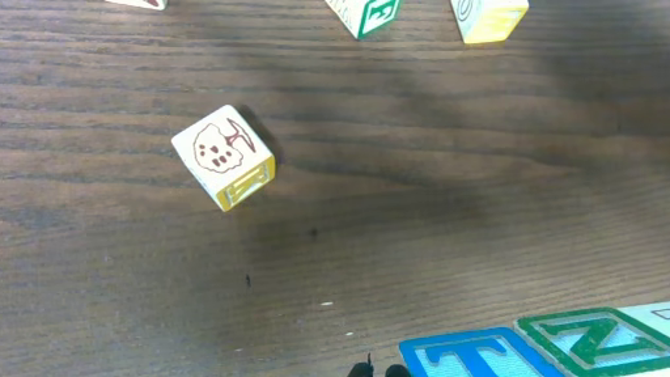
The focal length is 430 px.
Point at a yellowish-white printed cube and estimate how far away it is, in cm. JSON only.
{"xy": [488, 26], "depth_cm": 24.3}
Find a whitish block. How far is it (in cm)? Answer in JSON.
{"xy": [227, 156], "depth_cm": 17.8}
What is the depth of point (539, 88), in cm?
25.7
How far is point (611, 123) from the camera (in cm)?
26.3
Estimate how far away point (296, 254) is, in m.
0.205
